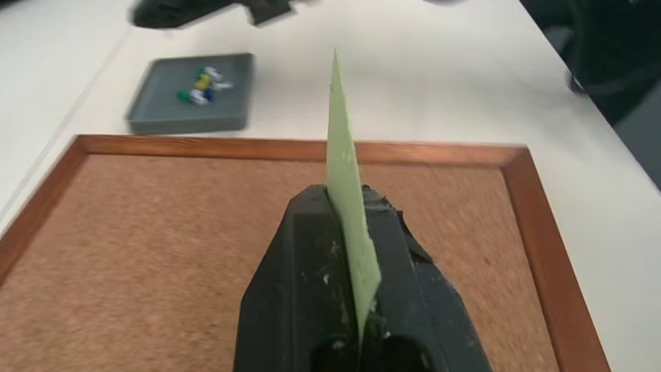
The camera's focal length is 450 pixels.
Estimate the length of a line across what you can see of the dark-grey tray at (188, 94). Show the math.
True size ≈ 9.0 cm
Edge pixels: (135, 98), (250, 91)
Apparent size = √((250 − 135)² + (98 − 91)²) = 115 px
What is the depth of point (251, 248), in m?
0.229
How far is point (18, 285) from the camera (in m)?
0.224
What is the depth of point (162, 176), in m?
0.274
